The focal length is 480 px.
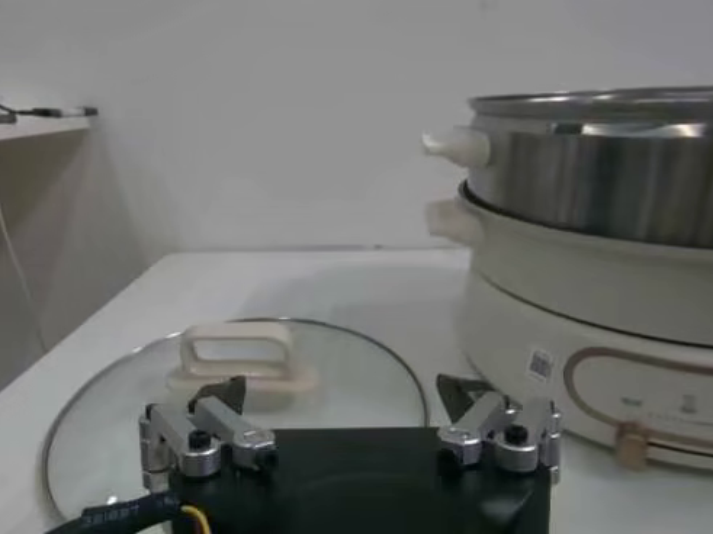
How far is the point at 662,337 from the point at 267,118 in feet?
1.805

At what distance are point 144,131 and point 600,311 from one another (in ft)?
2.094

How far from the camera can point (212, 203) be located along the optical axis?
0.713 metres

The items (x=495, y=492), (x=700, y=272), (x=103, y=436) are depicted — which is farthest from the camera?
(x=103, y=436)

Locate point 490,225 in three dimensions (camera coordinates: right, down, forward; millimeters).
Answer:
(94, -29, 346)

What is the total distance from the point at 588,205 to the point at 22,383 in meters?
0.467

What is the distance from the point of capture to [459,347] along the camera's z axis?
1.504 feet

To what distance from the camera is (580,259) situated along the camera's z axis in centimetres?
29.2

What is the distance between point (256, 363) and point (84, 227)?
21.06 inches

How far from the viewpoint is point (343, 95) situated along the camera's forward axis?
65.7cm

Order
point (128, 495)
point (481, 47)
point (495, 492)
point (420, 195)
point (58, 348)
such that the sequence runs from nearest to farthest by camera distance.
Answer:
point (495, 492) → point (128, 495) → point (58, 348) → point (481, 47) → point (420, 195)

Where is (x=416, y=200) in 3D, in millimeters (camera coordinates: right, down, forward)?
(85, -96, 705)

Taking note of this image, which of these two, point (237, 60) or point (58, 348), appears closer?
point (58, 348)

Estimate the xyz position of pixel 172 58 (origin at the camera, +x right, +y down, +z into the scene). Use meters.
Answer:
(-0.257, -0.290, 0.645)

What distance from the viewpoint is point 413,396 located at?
380mm

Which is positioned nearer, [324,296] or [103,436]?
[103,436]

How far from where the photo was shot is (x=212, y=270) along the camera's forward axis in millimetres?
653

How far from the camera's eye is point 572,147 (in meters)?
0.276

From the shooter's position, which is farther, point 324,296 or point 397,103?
point 397,103

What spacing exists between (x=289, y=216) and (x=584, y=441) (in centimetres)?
50.1

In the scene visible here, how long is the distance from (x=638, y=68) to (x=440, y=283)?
375 millimetres

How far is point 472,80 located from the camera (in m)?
0.646

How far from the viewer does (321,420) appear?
357 millimetres
